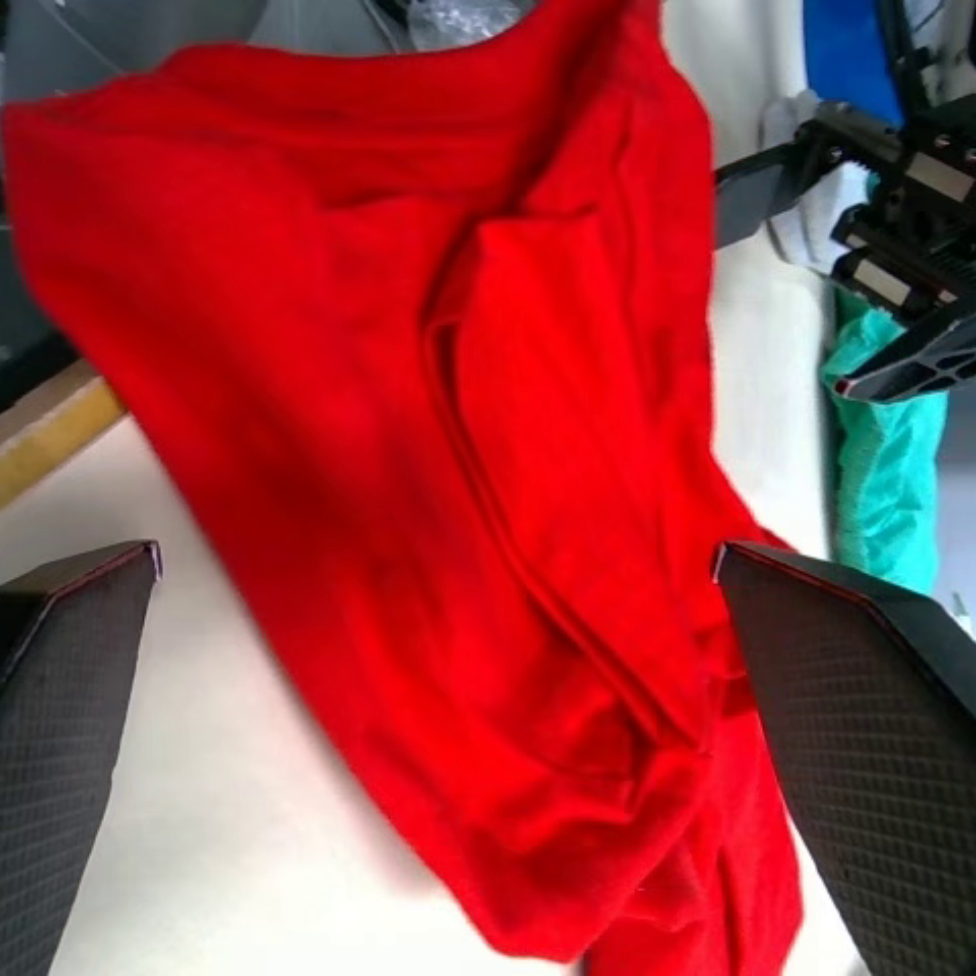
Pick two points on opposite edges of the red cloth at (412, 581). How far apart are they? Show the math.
Physical size ≈ 14.6 cm
Edges: (345, 60), (452, 888)
Apparent size = √((452 - 345)² + (888 - 60)²) = 835 px
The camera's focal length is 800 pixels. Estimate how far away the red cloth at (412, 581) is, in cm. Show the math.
Distance from the camera = focal length · physical size / apparent size = 800 · 14.6 / 835 = 14.0 cm
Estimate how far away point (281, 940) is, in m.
0.124
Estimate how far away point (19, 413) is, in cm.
10.2
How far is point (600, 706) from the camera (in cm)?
17.0
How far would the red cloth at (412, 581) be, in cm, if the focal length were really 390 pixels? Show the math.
Distance from the camera = focal length · physical size / apparent size = 390 · 14.6 / 835 = 6.8 cm
